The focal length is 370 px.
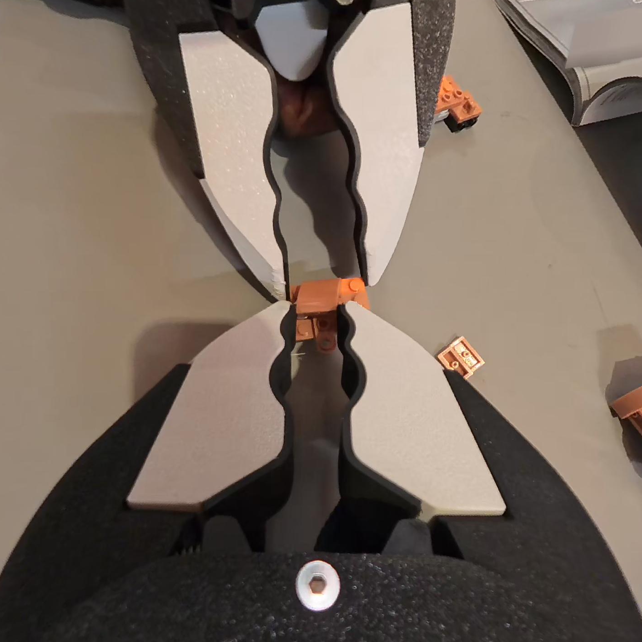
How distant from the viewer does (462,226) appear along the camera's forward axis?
19.6 centimetres

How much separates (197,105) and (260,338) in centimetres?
7.9

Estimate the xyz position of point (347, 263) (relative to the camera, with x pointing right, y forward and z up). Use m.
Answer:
(0.013, 0.180, 0.028)

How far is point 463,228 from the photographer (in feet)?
0.642

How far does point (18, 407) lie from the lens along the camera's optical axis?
0.141m

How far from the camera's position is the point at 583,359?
183mm

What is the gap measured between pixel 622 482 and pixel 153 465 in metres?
0.201

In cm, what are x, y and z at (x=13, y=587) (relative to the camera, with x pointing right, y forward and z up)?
(-4.4, 5.1, -3.8)

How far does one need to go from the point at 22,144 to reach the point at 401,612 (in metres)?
0.231

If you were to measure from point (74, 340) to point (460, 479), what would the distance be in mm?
154

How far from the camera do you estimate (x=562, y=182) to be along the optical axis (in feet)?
0.705

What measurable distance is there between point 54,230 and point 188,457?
148mm

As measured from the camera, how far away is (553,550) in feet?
0.191

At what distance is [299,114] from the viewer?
0.537ft

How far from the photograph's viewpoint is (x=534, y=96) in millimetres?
232

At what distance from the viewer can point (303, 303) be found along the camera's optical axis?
5.41 inches

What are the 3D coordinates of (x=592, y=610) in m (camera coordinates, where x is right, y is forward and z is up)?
(0.038, 0.051, -0.041)
